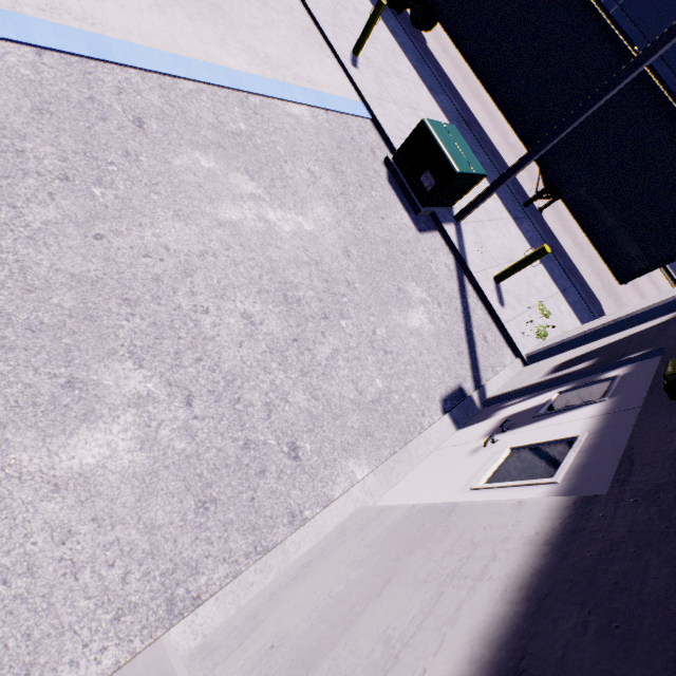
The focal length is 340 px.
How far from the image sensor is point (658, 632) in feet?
3.73

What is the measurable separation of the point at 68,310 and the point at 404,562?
358cm

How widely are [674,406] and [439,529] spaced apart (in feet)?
6.39

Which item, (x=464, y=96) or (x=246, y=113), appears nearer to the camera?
(x=246, y=113)

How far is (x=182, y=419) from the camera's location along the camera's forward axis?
329cm

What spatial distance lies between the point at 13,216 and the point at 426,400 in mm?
5298

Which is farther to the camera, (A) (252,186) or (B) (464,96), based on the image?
(B) (464,96)

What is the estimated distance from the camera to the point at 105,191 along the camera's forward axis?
384cm

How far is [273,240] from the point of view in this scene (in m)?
4.86

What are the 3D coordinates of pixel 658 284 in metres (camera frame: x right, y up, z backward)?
(17.03, 2.83, -17.95)

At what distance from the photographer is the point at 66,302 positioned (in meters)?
3.18

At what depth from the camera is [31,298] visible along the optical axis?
3.05 meters

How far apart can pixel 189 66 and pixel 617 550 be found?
749 centimetres

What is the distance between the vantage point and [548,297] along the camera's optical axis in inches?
349

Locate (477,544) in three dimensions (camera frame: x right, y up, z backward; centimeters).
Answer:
(86, -127, -208)

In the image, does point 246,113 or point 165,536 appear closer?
point 165,536

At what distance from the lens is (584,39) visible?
28.3 ft

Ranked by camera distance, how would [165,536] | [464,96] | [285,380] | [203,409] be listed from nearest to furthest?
1. [165,536]
2. [203,409]
3. [285,380]
4. [464,96]

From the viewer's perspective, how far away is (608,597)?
1.34 metres

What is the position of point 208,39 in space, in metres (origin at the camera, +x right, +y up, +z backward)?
(-2.27, 5.23, -5.93)

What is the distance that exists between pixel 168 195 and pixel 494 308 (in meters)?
6.25

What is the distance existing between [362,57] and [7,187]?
9.06 meters

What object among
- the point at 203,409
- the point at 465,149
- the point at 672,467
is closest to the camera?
the point at 672,467
